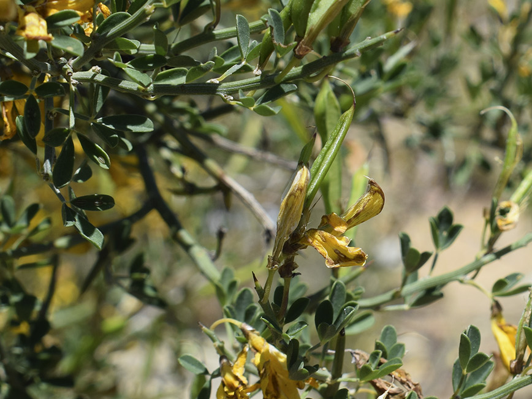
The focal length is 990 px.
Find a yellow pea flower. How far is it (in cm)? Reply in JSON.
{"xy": [276, 380], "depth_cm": 16.3}
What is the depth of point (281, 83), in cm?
16.8
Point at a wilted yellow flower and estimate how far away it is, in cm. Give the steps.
Pixel: (289, 213)
Opposite edges: (271, 268), (306, 165)
Size in pixels = √((306 − 271)² + (268 − 165)²) = 109 px
True size ≈ 1.8 cm
Depth = focal length × true size ÷ size in pixels = 990 × 1.8 ÷ 109 = 16.3 cm
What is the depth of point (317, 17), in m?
0.16
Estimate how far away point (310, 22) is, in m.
0.16
